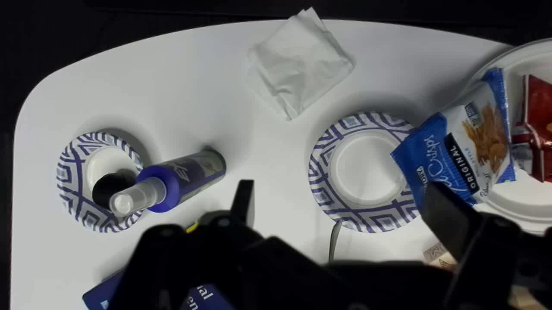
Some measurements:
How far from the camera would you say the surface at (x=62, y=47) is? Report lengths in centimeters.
Estimated at 135.5 cm.
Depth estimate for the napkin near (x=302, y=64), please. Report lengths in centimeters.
About 41.3 cm from the camera.
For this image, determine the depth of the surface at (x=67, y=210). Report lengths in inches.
I'd say 18.8 in.
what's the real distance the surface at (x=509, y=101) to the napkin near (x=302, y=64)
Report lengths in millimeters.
Roughly 247 mm.
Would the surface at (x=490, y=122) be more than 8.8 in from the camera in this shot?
Yes.
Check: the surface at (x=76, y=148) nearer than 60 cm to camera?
Yes.
